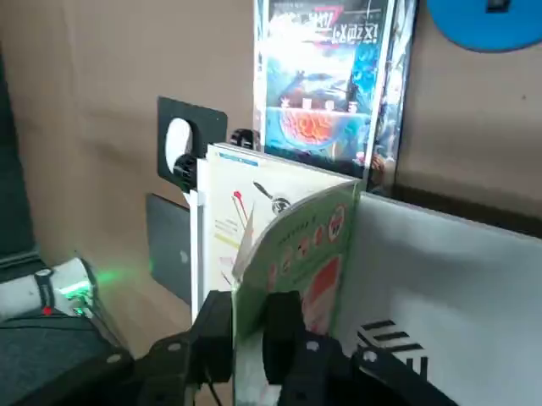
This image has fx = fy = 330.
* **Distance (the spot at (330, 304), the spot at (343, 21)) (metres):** 0.287
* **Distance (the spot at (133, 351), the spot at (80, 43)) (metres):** 0.871
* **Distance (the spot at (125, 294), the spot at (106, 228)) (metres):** 0.199
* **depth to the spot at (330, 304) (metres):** 0.266
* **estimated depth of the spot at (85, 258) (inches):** 44.0
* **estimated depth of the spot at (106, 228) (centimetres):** 94.0
